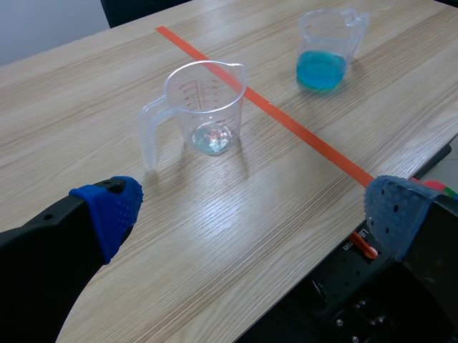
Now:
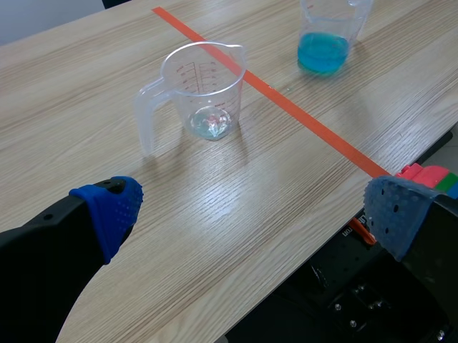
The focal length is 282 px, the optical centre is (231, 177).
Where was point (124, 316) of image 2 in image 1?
[125, 332]
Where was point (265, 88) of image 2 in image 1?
[265, 104]
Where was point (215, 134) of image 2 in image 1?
[215, 149]
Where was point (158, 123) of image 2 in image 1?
[160, 138]
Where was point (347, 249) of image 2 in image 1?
[348, 263]
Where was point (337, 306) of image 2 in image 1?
[339, 321]
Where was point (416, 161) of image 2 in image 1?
[414, 176]
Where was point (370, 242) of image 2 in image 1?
[371, 256]
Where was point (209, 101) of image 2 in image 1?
[210, 117]
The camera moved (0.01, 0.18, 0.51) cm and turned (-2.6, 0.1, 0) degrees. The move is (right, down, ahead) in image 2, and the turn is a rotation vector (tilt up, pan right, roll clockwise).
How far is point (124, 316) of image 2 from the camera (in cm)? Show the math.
Same point in image 1: (125, 332)
Lens distortion: small
Corrected for the turn = (125, 332) rotated by (2.6, -0.1, 0) degrees = (127, 316)
Shift in x = 127 - 124 = 3 px, too small to triangulate
Estimated depth ≈ 25.2 cm
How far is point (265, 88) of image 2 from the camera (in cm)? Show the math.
Same point in image 1: (265, 104)
Lens distortion: small
Corrected for the turn = (265, 104) rotated by (2.6, -0.1, 0) degrees = (265, 90)
Shift in y = 90 - 88 = 2 px, too small to triangulate
Estimated depth ≈ 41.6 cm
